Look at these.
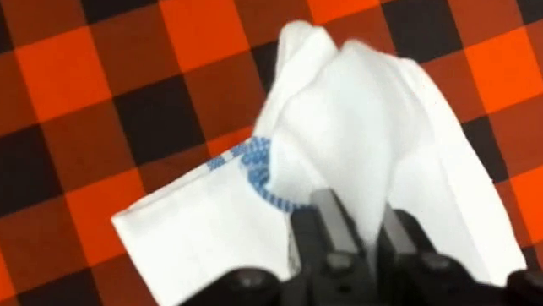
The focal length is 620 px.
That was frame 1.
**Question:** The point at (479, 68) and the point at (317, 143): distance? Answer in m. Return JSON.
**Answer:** {"value_m": 0.215}

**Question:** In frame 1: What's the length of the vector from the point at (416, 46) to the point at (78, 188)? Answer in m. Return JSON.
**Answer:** {"value_m": 0.209}

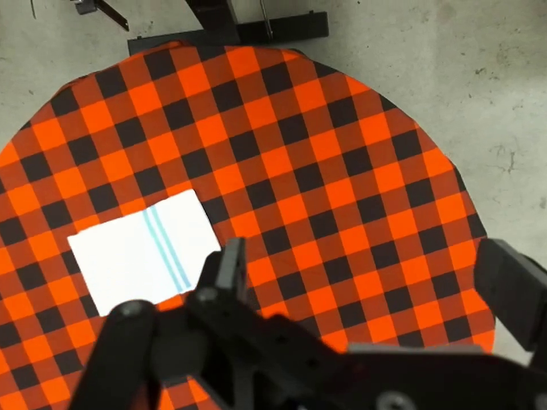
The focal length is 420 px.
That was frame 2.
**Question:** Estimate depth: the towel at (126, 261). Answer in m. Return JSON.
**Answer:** {"value_m": 0.696}

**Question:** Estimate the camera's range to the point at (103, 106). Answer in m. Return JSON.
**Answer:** {"value_m": 0.657}

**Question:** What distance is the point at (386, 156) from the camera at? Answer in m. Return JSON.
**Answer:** {"value_m": 0.660}

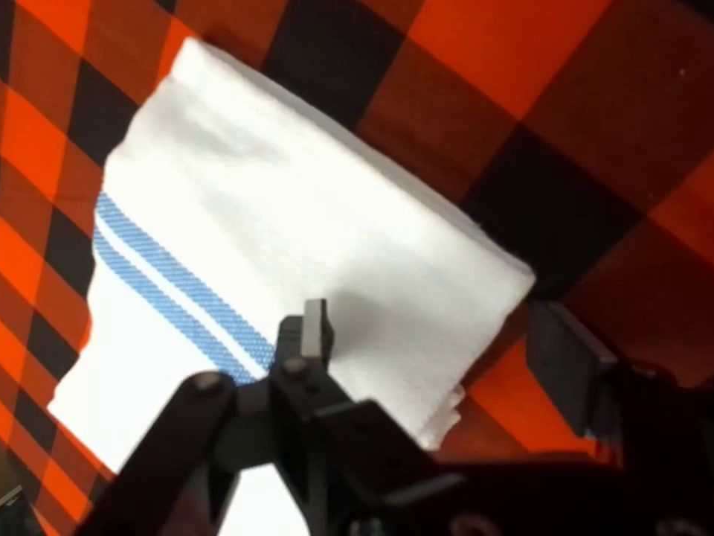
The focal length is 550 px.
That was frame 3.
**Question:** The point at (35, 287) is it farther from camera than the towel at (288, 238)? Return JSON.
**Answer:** {"value": true}

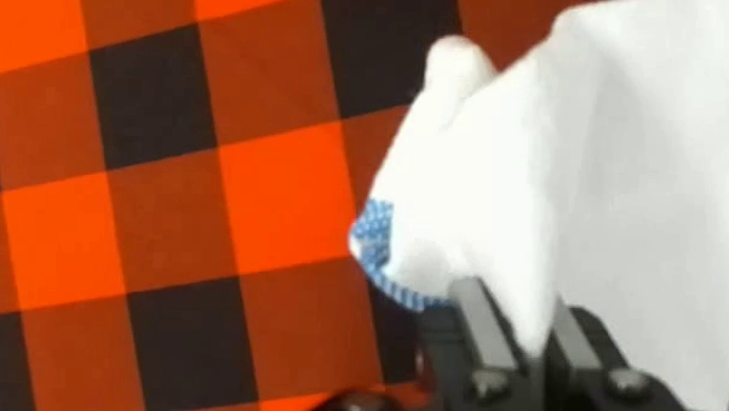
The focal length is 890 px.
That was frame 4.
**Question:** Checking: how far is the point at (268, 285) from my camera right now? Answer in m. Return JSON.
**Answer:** {"value_m": 0.281}

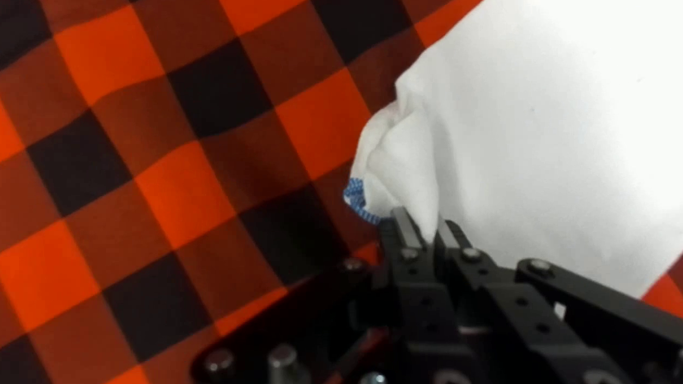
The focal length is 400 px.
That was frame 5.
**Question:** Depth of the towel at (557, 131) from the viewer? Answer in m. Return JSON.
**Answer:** {"value_m": 0.190}

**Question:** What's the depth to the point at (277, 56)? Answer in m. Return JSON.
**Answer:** {"value_m": 0.203}

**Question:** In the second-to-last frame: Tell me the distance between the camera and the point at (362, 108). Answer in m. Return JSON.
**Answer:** {"value_m": 0.274}

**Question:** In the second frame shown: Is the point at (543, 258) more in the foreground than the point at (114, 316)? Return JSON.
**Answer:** {"value": false}

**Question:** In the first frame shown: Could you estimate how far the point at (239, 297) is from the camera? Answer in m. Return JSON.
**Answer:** {"value_m": 0.114}

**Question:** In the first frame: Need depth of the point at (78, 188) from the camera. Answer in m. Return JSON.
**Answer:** {"value_m": 0.328}

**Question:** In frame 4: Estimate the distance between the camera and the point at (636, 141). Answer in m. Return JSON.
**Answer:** {"value_m": 0.192}

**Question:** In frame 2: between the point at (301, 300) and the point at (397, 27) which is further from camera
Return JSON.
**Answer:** {"value": "point at (397, 27)"}

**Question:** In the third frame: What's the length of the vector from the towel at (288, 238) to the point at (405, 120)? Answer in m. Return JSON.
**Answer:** {"value_m": 0.051}

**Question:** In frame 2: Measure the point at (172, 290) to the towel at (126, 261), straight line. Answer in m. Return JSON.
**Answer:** {"value_m": 0.089}

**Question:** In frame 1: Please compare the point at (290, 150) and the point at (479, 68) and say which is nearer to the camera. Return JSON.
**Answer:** {"value": "point at (290, 150)"}

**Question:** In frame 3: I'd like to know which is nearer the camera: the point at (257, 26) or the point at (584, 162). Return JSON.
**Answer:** {"value": "point at (584, 162)"}

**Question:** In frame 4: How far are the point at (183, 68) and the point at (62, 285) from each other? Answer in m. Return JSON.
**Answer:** {"value_m": 0.085}

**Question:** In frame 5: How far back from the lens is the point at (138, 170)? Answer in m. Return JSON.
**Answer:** {"value_m": 0.202}

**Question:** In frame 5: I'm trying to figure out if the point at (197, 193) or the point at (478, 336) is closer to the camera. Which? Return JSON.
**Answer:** {"value": "point at (478, 336)"}

